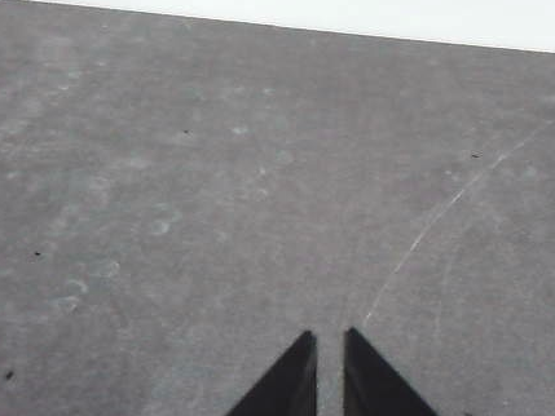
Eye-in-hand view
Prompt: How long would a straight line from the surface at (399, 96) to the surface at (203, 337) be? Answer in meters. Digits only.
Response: 0.348

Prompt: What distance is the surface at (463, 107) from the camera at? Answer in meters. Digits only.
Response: 0.533

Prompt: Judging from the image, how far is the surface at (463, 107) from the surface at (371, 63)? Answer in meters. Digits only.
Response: 0.126

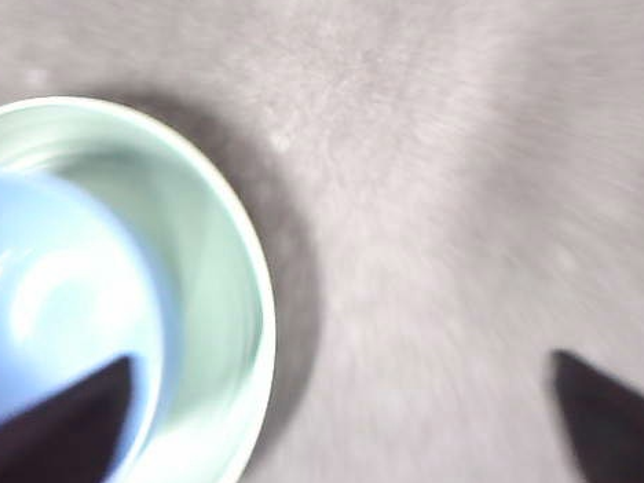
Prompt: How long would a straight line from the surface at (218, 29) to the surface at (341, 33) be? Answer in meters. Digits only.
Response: 0.055

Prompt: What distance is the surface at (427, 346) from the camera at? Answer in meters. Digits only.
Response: 0.245

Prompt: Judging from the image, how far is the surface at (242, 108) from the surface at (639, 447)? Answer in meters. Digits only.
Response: 0.213

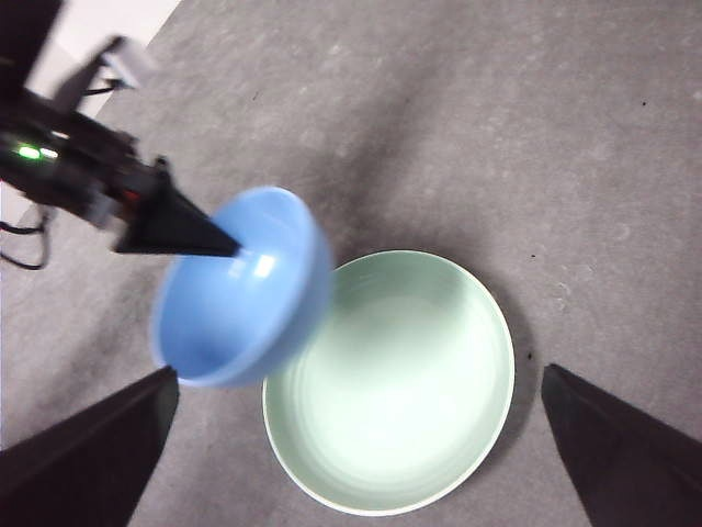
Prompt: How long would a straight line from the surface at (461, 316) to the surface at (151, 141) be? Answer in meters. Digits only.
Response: 0.539

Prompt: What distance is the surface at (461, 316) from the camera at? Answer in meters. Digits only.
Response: 0.381

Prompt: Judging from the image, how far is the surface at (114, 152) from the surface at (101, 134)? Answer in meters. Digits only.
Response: 0.013

